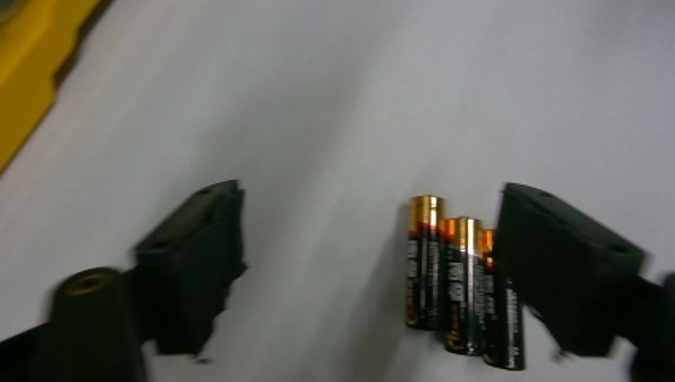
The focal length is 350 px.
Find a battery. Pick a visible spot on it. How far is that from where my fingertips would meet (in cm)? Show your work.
Where the fingertips would meet: pixel (366, 214), depth ≈ 11.4 cm
Battery: pixel (427, 204), depth ≈ 13.2 cm
Forward = object depth − fingertip depth = 13.2 − 11.4 = 1.8 cm
Right of the fingertips ≈ 2.5 cm
Down from the fingertips ≈ -0.2 cm
Total distance = √(forward² + right² + down²) = √(1.8² + 2.5² + (-0.2)²) = 3.1 cm
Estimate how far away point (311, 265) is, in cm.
13.9
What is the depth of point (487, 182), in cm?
14.5
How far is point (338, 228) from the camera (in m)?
0.142
